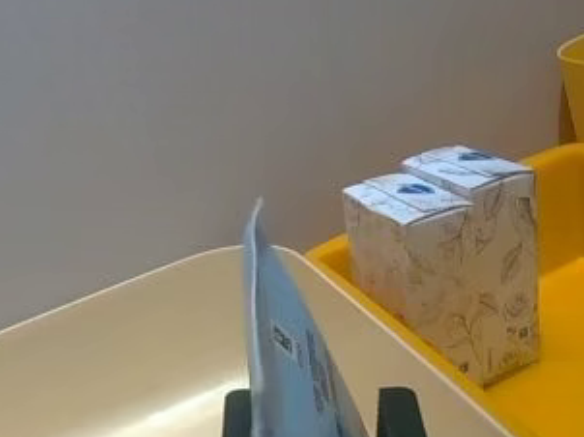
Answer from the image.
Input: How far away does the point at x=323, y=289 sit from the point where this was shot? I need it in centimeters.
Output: 34.6 cm.
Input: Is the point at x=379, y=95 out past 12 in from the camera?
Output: Yes.
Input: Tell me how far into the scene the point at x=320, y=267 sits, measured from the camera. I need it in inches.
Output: 14.2 in.
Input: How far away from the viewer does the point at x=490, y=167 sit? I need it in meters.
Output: 0.340 m.
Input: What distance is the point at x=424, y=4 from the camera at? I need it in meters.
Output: 0.415 m.
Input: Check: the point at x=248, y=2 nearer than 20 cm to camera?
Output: No.
